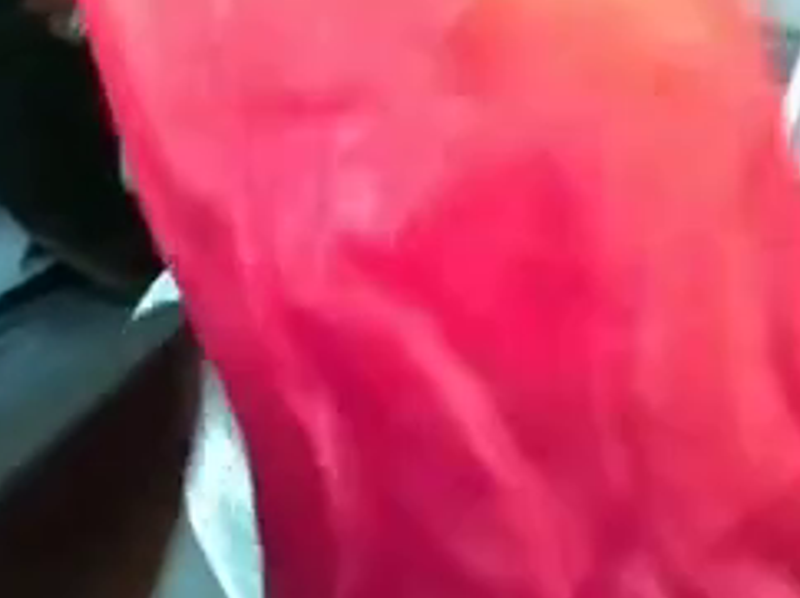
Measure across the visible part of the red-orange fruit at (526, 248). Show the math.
Actual span ≈ 5.5 cm
Edge pixels: (212, 362), (790, 153)
Span in pixels = √((790 − 212)² + (362 − 153)²) = 615 px
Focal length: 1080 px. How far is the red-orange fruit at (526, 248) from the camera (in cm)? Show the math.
Depth = focal length × actual span ÷ span in pixels = 1080 × 5.5 ÷ 615 = 9.7 cm
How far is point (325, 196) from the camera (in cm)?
9.3
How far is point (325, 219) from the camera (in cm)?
9.2
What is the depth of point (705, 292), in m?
0.090
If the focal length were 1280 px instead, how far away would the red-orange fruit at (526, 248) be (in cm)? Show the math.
Depth = focal length × actual span ÷ span in pixels = 1280 × 5.5 ÷ 615 = 11.4 cm
